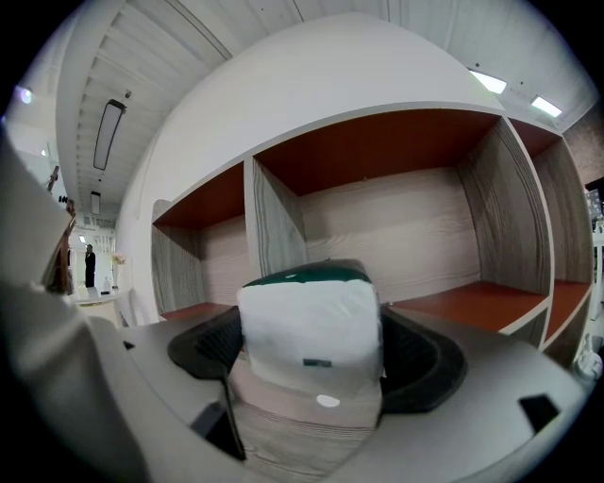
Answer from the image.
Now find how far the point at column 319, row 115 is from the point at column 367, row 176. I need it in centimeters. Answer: Looks like 19.9 centimeters.
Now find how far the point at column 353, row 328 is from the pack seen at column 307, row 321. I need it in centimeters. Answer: Looks like 2.4 centimeters.
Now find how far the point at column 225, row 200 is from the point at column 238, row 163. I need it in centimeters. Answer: Looks like 10.0 centimeters.
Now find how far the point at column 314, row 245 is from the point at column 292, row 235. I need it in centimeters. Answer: Looks like 6.0 centimeters.
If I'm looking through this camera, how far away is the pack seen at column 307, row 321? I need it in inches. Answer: The pack seen at column 307, row 321 sits about 2.7 inches away.
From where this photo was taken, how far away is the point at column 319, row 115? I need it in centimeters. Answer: Around 26.1 centimeters.
